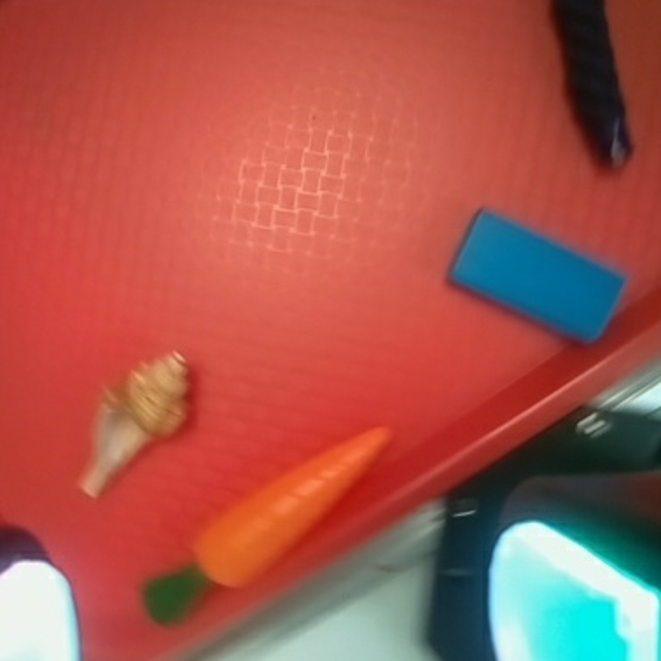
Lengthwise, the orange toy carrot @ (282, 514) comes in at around 12.7 cm.
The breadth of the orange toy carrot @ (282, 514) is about 2.7 cm.
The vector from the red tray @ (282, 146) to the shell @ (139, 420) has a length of 12.7 cm.
